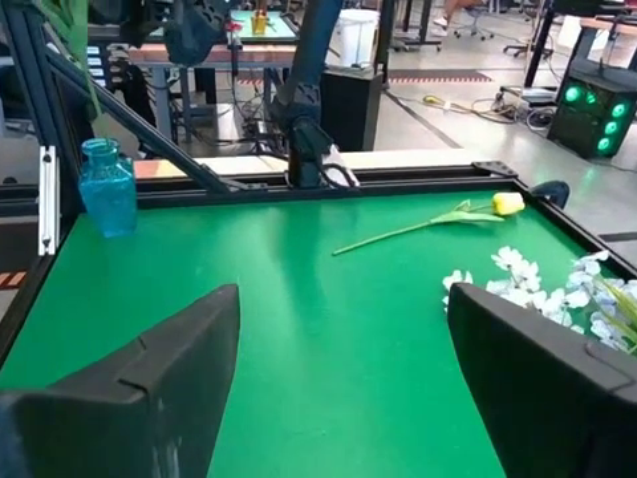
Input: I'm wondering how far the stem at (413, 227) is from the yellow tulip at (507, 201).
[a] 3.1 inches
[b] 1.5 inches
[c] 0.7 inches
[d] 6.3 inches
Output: d
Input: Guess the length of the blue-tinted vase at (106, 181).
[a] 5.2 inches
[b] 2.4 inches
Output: a
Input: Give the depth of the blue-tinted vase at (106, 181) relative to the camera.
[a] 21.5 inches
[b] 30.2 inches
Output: a
